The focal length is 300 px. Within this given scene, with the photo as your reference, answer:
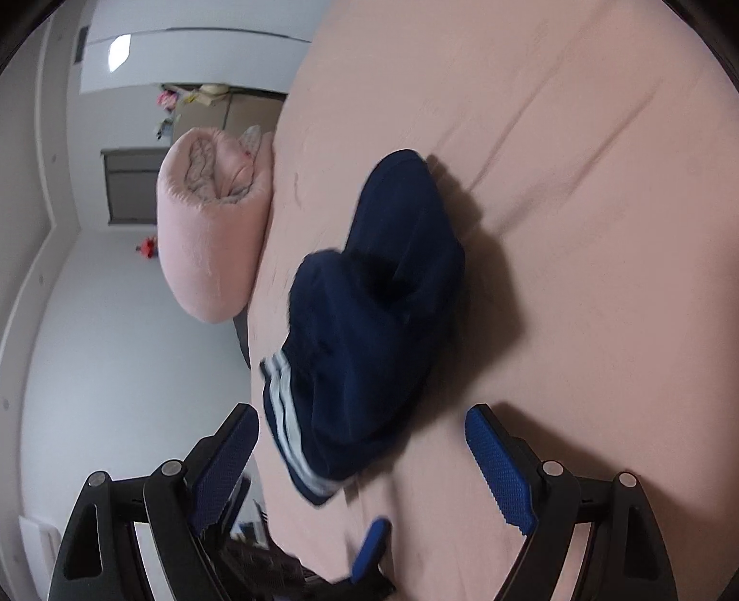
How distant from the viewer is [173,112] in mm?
1380

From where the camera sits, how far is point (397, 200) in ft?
0.464

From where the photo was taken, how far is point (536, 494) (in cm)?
5.7

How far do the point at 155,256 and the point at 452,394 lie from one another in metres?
2.779

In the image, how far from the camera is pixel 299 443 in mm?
182

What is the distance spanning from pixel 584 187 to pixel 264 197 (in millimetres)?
868

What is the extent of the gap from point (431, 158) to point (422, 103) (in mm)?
53

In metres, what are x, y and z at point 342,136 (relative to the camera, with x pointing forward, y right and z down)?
(0.314, -0.030, -0.195)

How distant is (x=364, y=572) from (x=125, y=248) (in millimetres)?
3037

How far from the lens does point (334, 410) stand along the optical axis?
0.530 feet

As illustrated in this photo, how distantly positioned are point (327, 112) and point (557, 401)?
17.86 inches

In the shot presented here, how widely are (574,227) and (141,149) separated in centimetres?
282.8

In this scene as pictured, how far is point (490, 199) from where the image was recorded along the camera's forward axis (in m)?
0.125

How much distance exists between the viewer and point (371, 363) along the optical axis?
127 mm

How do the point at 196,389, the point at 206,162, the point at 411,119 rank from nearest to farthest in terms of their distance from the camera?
the point at 411,119, the point at 206,162, the point at 196,389

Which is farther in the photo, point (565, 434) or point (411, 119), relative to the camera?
point (411, 119)

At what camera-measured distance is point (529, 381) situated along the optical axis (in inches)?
3.94

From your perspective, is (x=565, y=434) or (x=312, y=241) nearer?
(x=565, y=434)

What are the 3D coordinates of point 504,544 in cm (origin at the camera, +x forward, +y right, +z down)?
(8.8, 6.2, 10.6)

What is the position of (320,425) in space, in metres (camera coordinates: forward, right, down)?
(0.167, -0.030, 0.075)

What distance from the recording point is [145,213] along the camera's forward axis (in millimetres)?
2213

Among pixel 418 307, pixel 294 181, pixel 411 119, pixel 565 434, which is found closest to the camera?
pixel 565 434

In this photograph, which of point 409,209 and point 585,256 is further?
point 409,209
